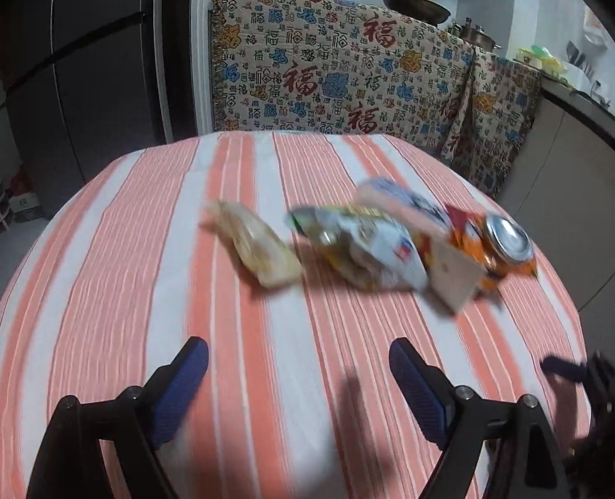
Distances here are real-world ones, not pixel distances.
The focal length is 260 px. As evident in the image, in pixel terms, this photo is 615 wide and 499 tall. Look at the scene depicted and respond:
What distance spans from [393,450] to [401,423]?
18mm

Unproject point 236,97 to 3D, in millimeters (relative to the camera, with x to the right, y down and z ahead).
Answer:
(-241, -540, 764)

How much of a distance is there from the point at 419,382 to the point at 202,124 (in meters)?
0.953

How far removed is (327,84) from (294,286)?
0.842m

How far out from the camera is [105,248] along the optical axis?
0.184 m

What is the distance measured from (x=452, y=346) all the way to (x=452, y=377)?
2.5cm

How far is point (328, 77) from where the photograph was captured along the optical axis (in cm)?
74.5

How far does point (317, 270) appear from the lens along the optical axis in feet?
0.643

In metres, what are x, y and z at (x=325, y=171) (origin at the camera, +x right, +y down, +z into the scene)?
(0.022, -0.096, 0.303)

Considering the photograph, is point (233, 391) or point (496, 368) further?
point (496, 368)

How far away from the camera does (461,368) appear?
0.148 metres

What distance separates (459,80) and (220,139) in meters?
0.987

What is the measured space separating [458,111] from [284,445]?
1161 millimetres

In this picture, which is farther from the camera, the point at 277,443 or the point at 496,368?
the point at 496,368

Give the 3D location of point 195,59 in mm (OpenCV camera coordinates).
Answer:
(-345, -614, 592)

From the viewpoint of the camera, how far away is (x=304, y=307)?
0.566 feet

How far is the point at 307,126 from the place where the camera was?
884 mm

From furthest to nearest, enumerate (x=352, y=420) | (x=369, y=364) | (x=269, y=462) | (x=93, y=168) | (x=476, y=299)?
1. (x=93, y=168)
2. (x=476, y=299)
3. (x=369, y=364)
4. (x=352, y=420)
5. (x=269, y=462)

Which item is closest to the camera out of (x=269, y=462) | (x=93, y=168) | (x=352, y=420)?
(x=269, y=462)

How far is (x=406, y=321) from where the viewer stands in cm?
17.3

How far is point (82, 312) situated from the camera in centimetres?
13.9

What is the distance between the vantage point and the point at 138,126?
0.715 meters
